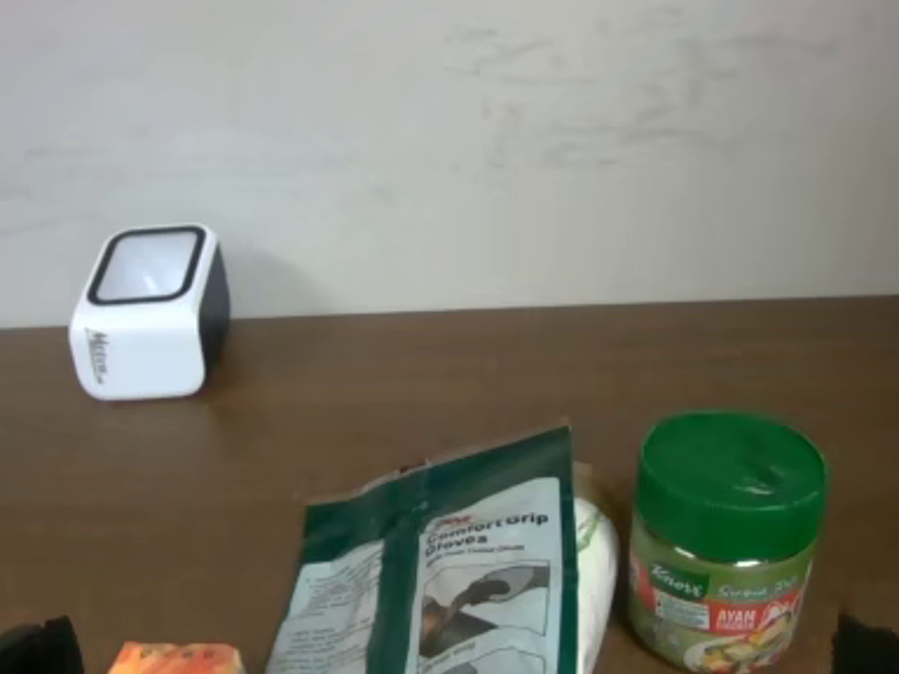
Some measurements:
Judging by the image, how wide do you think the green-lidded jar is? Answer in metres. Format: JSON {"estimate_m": 0.062}
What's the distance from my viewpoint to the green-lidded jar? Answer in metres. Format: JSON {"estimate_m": 0.264}
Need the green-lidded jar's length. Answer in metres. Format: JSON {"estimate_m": 0.100}
